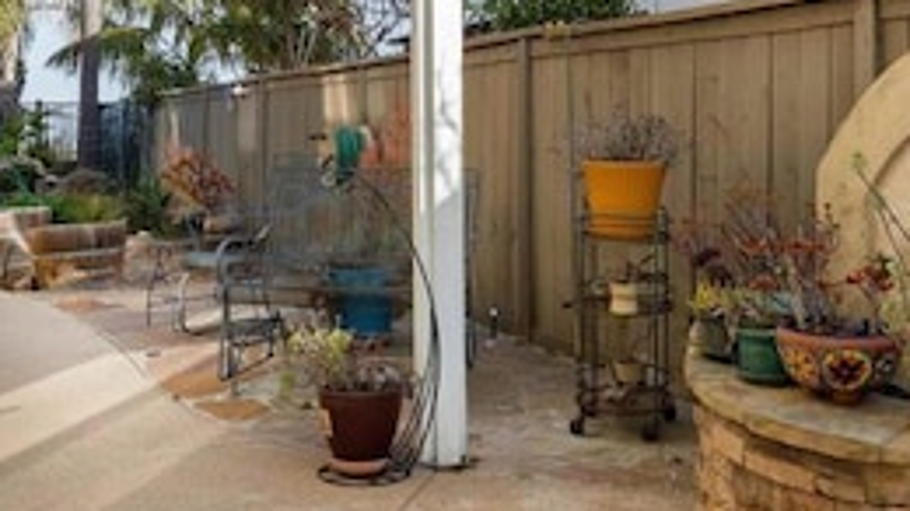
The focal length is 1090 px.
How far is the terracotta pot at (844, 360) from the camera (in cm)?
308.8
